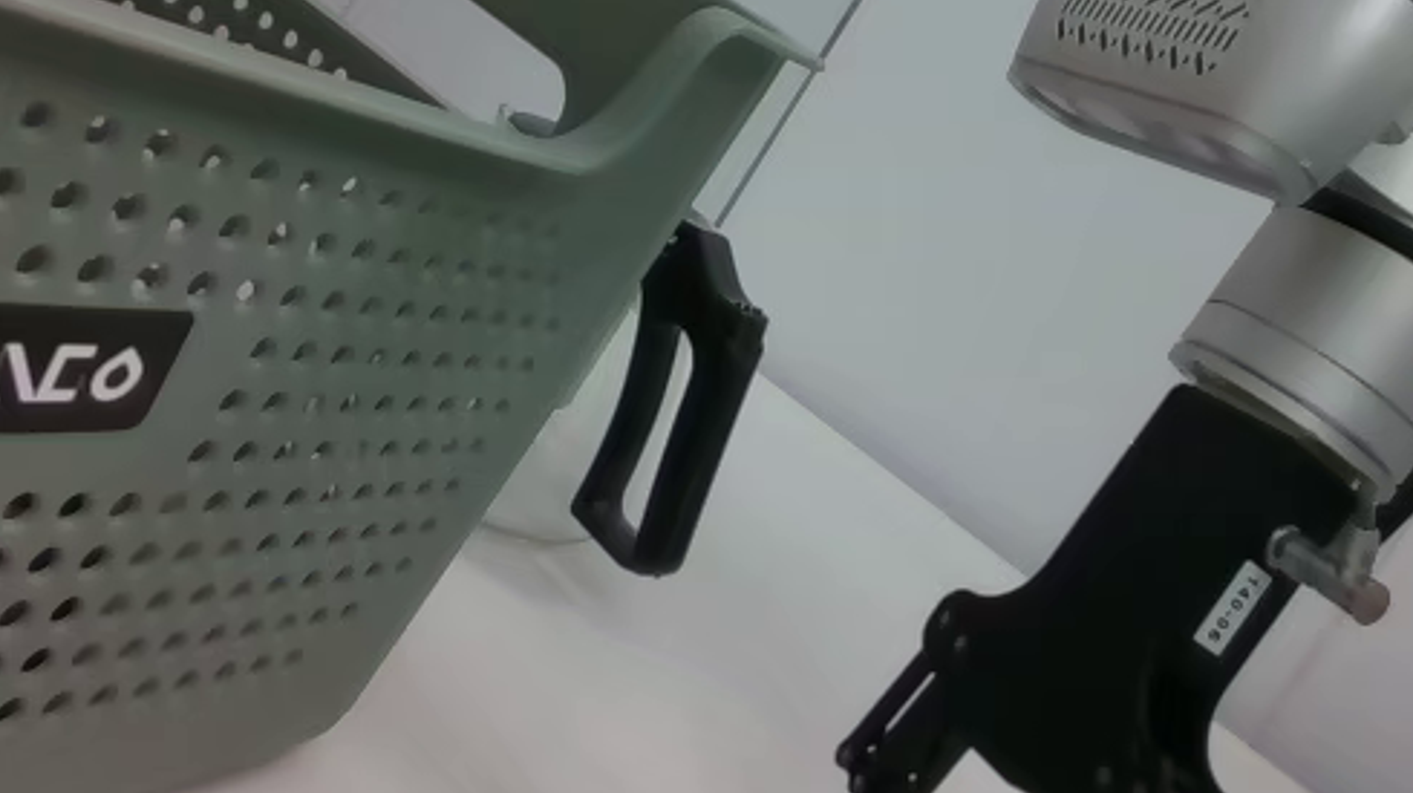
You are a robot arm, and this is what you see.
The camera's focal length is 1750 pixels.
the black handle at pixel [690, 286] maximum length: 0.107 m
